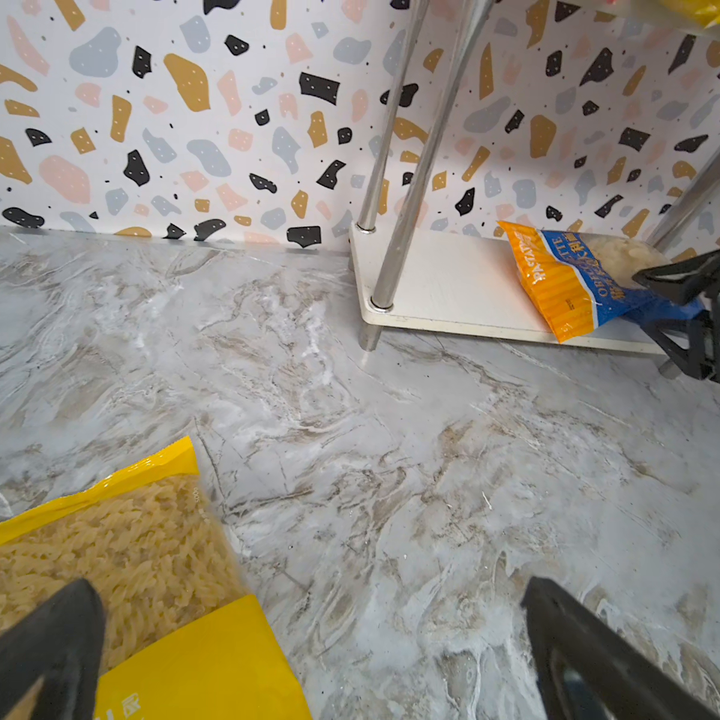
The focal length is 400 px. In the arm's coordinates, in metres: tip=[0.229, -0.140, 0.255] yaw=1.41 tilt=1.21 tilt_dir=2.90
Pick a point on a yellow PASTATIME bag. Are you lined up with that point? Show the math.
Yellow PASTATIME bag: pixel (191, 658)
Going straight down, the gripper lands: below the image
Error right in the image ≈ -0.044 m
Error up in the image ≈ 0.025 m
Image right, in the arm's axes = (cos(yaw), sin(yaw)) = (cos(1.41), sin(1.41)) = (0.160, 0.987)
Image up, in the arm's axes = (-sin(yaw), cos(yaw)) = (-0.987, 0.160)
Move = error right × image right + error up × image up = -0.044 × (0.160, 0.987) + 0.025 × (-0.987, 0.160) = (-0.032, -0.039) m
Target = tip + move = (0.229, -0.140) + (-0.032, -0.039) = (0.197, -0.179) m
Length of the move = √((-0.032)² + (-0.039)²) = 0.050 m
Lined up (within 0.02 m)? 0.050 ≥ 0.02, so no
